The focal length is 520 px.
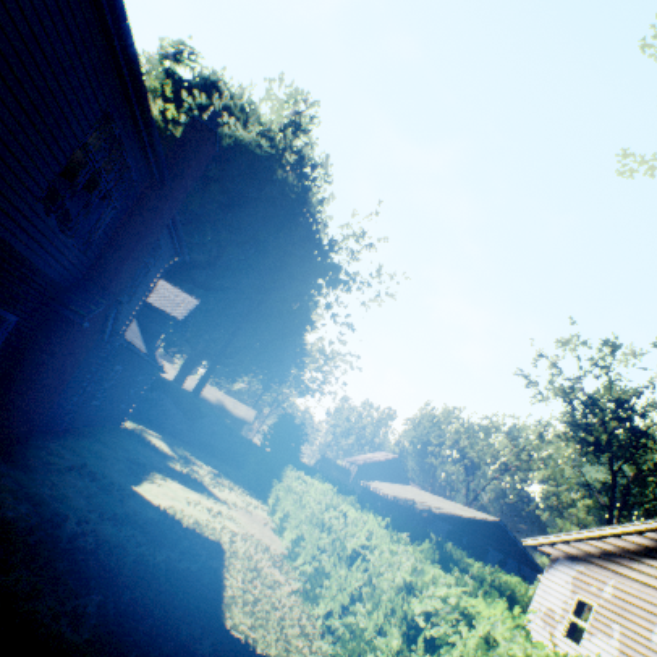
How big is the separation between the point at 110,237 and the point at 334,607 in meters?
9.38

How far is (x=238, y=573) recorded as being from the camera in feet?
36.2

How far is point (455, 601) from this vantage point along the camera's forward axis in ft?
21.5

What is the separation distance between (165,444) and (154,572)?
60.2 feet

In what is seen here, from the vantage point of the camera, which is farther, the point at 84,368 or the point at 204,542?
the point at 84,368

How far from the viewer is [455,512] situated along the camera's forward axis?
39.2 metres

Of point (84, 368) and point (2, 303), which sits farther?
point (84, 368)

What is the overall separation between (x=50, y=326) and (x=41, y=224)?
2801 mm

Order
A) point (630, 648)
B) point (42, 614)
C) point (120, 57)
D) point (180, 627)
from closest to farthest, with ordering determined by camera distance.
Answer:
point (42, 614) < point (180, 627) < point (120, 57) < point (630, 648)

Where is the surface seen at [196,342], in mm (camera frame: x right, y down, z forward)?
(-16641, 2046, 67531)

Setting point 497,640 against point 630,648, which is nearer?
point 497,640

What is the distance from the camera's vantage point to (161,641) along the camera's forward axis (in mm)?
6670

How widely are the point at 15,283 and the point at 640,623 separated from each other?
18008mm

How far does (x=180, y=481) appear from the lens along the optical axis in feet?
63.8

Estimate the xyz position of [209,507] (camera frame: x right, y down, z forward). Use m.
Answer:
(-3.96, 6.07, 17.29)

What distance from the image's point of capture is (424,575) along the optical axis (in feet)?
25.1

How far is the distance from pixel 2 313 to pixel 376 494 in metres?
47.0

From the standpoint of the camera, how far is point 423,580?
7400mm

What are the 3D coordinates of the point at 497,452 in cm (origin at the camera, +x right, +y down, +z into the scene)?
(2211, 1627, 6499)

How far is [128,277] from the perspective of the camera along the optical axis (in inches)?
511

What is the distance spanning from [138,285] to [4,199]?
28.2ft

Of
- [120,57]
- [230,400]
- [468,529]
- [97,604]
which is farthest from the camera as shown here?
[230,400]

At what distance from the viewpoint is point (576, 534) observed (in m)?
17.7
